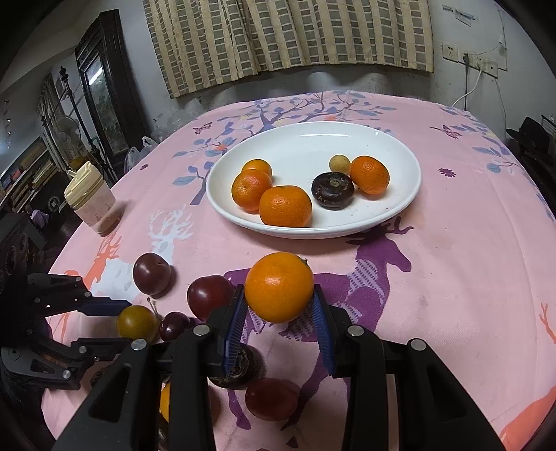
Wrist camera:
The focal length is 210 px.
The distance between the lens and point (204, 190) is 294 millimetres.
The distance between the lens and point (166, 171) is 377 millimetres.
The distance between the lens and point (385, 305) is 139 millimetres.
